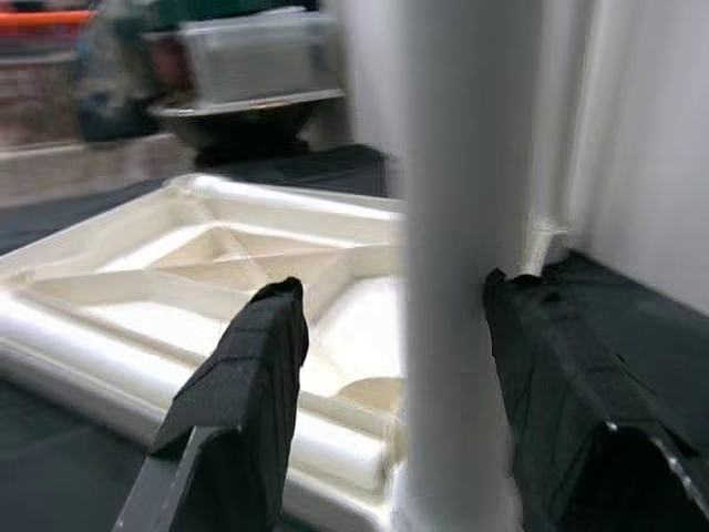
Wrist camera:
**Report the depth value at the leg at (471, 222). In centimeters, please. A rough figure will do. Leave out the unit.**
10

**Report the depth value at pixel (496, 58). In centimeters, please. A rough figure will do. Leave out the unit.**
9

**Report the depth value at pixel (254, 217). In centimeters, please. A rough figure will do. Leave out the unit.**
52

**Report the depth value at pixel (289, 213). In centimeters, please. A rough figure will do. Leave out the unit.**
50

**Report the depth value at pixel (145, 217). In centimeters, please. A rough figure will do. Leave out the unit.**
54

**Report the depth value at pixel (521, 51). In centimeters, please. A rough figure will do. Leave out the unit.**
9

